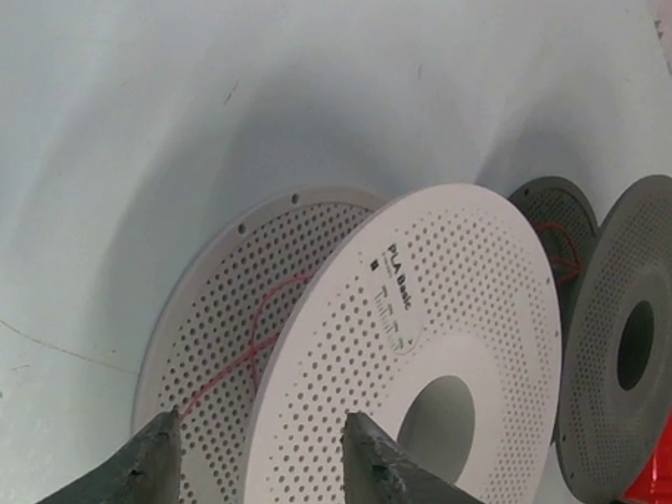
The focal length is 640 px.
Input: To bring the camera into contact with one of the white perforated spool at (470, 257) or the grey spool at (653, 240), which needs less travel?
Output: the white perforated spool
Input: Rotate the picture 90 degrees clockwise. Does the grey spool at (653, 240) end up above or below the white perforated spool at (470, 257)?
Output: below
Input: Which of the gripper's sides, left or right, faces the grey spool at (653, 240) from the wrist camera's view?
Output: right
